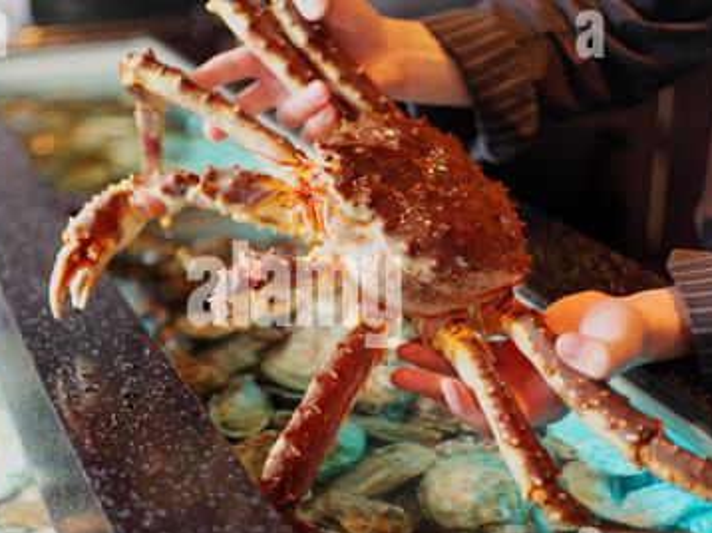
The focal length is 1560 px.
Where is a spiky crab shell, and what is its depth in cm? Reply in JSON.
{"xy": [420, 211], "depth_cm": 100.6}
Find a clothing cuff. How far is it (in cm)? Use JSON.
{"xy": [490, 80], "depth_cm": 128.1}
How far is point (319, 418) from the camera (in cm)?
96.3
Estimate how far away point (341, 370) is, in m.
0.983
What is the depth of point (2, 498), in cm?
115.1
